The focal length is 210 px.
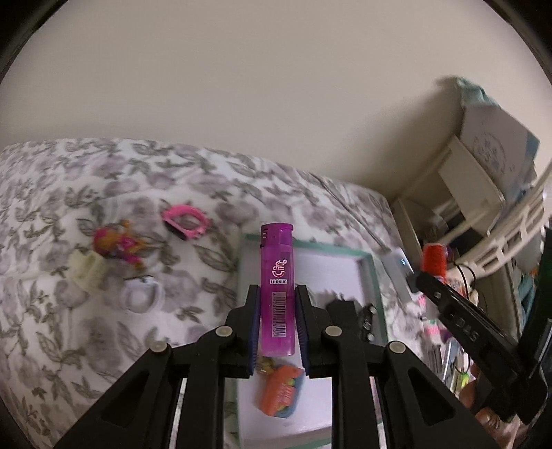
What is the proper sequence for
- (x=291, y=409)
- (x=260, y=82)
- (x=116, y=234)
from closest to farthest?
1. (x=291, y=409)
2. (x=116, y=234)
3. (x=260, y=82)

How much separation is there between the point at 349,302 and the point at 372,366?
242 millimetres

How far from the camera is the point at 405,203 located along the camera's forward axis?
0.579 m

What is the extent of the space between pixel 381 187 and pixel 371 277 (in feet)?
1.084

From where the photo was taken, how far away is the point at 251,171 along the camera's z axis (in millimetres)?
398

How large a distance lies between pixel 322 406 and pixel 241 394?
0.114 m

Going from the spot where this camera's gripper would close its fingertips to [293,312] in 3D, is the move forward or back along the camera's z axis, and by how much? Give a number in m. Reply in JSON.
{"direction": "back", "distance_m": 0.019}

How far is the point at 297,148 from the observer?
0.435m

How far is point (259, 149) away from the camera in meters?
0.427

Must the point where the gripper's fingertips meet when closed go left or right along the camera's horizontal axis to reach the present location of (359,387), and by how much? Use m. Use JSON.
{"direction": "right", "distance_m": 0.024}

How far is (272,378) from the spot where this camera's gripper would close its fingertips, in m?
0.151

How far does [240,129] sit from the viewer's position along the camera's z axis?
387mm

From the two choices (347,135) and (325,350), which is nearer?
(325,350)

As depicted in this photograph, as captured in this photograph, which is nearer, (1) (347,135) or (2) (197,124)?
(2) (197,124)

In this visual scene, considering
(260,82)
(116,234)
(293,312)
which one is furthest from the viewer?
(260,82)

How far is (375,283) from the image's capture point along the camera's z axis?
32.9 centimetres

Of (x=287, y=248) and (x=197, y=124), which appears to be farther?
(x=197, y=124)

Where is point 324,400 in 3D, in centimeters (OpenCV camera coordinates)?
(6.8, 22.2, 22.1)

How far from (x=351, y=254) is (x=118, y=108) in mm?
554

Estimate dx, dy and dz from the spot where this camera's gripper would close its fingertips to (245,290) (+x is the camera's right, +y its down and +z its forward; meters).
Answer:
(-0.039, 0.036, 0.142)

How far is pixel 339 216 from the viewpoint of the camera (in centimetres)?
41.9

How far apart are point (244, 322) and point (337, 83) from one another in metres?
0.422

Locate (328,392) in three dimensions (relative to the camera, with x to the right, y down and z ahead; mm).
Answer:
(73, 212, 229)

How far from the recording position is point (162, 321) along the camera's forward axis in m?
0.217

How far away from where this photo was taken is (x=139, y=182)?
302 mm

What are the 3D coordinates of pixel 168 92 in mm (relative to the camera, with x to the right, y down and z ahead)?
(-202, -275, 296)

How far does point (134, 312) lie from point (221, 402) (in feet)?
0.757
